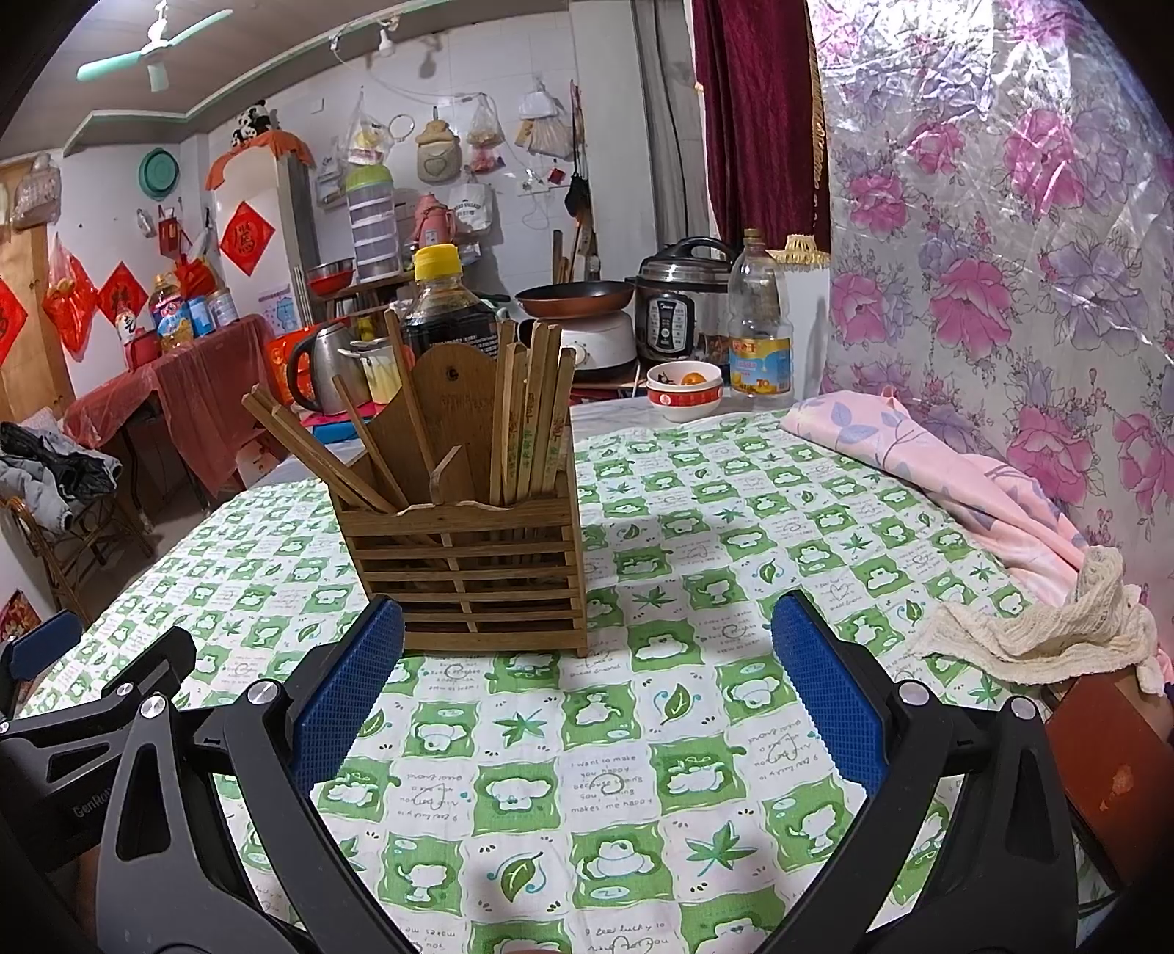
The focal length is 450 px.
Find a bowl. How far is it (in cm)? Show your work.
Pixel: (684, 389)
Endpoints: (647, 391), (723, 391)
Size in pixels = 723 − 647 = 76 px
Actual size ≈ 11.3 cm
Distance from the camera = focal length × actual size / size in pixels = 450 × 11.3 / 76 = 66.9 cm
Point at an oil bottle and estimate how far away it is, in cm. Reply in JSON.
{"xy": [760, 330], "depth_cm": 65.7}
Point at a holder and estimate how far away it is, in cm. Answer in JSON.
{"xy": [470, 573], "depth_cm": 25.3}
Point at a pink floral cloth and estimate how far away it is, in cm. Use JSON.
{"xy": [954, 477], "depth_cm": 34.2}
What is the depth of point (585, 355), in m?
0.861
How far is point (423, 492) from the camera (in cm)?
29.5
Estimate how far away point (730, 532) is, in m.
0.383
